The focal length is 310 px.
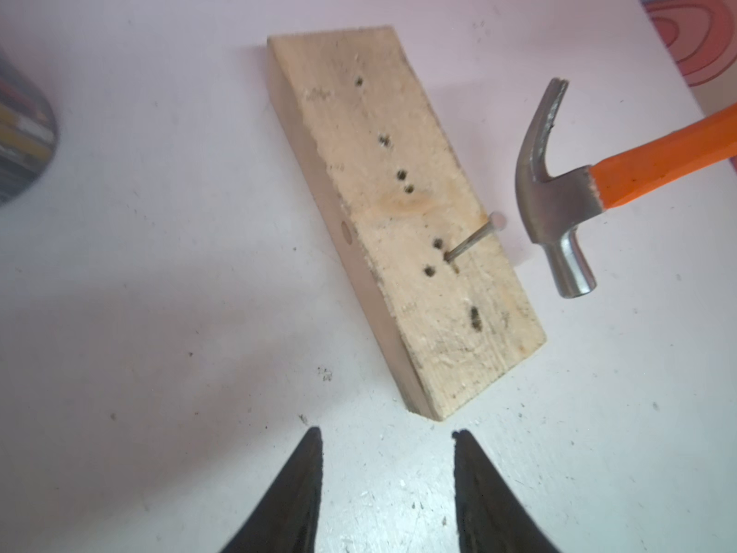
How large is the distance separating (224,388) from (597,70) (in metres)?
0.442

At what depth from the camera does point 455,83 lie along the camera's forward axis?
251 millimetres

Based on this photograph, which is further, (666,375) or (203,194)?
(666,375)

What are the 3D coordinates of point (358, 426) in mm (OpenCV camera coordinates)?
(-5, 75, 168)

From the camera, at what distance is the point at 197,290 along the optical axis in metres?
0.162

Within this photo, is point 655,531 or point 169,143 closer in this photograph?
point 169,143

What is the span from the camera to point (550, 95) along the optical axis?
161 mm

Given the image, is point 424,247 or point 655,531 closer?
point 424,247

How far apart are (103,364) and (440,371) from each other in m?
0.152

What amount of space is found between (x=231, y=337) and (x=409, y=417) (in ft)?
0.343

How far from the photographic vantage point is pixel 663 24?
1.400 feet

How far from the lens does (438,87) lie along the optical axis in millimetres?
244

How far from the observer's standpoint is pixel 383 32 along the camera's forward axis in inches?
7.41

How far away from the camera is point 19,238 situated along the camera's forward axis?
0.147 meters

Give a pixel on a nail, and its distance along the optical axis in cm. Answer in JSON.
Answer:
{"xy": [470, 239], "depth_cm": 14.3}

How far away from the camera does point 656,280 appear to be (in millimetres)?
264

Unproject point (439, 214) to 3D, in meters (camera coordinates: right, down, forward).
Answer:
(0.040, -0.032, 0.169)
